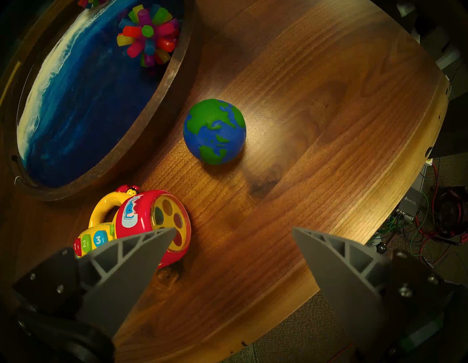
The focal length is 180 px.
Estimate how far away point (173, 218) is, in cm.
17.9
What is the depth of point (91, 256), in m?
0.06
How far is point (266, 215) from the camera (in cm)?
21.0
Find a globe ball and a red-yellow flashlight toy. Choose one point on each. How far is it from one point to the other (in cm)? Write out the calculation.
Globe ball: at (215, 132), depth: about 15.2 cm
Red-yellow flashlight toy: at (144, 223), depth: about 14.3 cm
Gap in the image plane: about 9.7 cm
Depth gap = 15.2 - 14.3 = 0.9 cm
Distance = sqrt(gap in the image plane^2 + depth gap^2) = sqrt(9.7^2 + 0.9^2) = 9.7 cm
